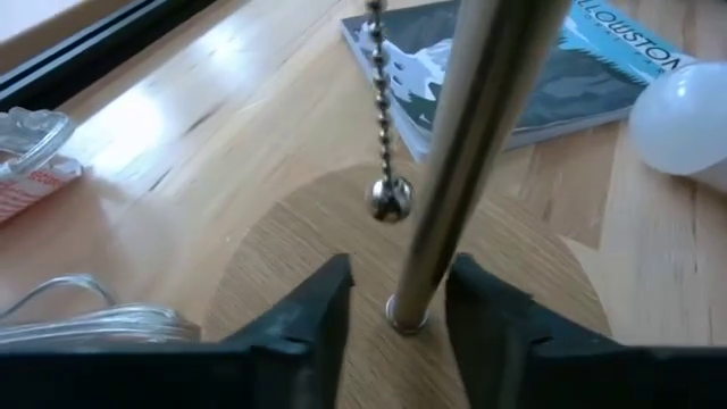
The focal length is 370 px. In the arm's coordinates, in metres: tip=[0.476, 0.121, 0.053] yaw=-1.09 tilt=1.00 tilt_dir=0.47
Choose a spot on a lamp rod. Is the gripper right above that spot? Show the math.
Lamp rod: pixel (456, 159)
Where the gripper would land: (399, 271)
Gap right in the picture ~ 0.006 m
Gap up in the picture ~ -0.006 m (as if seen from straight overhead; perspective puts the point's pixel above the landing spot)
Picture right, in the arm's axes = (cos(yaw), sin(yaw)) = (cos(-1.09), sin(-1.09)) = (0.462, -0.887)
Picture up, in the arm's axes = (-sin(yaw), cos(yaw)) = (0.887, 0.462)
Move = gap right * picture right + gap up * picture up = 0.006 * (0.462, -0.887) + (-0.006) * (0.887, 0.462) = (-0.003, -0.008) m
New position = tip + move = (0.476, 0.121) + (-0.003, -0.008) = (0.473, 0.113) m
Length of the move = sqrt((-0.003)**2 + (-0.008)**2) = 0.009 m
Lined up (within 0.02 m)? 0.009 < 0.02, so yes
